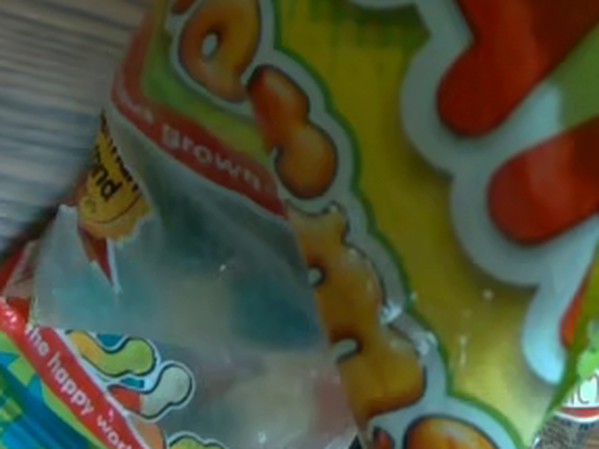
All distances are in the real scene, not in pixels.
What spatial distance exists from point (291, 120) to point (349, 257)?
0.054 ft

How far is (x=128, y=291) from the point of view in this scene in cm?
11.8

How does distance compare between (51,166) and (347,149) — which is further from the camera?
(51,166)

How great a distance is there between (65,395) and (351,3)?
9.6 centimetres

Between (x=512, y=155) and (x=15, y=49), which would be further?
(x=15, y=49)

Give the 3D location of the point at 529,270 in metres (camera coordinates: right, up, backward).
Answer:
(0.021, -0.004, -0.059)

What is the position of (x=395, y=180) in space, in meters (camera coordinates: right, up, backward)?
(0.009, 0.004, -0.064)

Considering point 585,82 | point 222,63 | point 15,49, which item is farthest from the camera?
point 15,49

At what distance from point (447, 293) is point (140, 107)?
0.192ft

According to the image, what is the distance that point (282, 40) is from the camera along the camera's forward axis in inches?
2.89

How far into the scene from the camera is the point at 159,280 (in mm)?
114

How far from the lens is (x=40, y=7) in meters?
0.129

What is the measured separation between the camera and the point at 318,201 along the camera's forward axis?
7.0 centimetres

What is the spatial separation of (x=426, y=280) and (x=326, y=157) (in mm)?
17

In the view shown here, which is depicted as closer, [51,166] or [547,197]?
[547,197]

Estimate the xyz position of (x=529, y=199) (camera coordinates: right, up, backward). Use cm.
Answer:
(2.0, 0.2, -5.8)

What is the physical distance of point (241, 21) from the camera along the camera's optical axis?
3.13 inches

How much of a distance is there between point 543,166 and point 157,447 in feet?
0.328

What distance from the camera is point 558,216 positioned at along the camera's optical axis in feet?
0.188

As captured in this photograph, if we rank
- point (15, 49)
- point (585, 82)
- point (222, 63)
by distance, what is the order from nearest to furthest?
point (585, 82) → point (222, 63) → point (15, 49)

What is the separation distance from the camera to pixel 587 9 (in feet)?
0.182

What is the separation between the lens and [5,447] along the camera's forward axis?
0.457 ft
